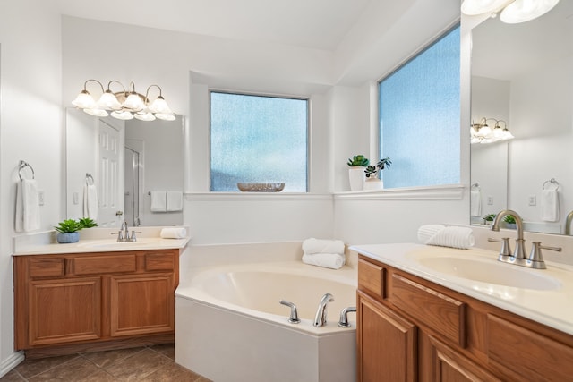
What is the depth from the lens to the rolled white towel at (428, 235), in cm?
162.5
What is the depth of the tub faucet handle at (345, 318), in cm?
157.4
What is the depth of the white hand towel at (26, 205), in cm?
198.7
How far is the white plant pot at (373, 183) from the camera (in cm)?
257.0
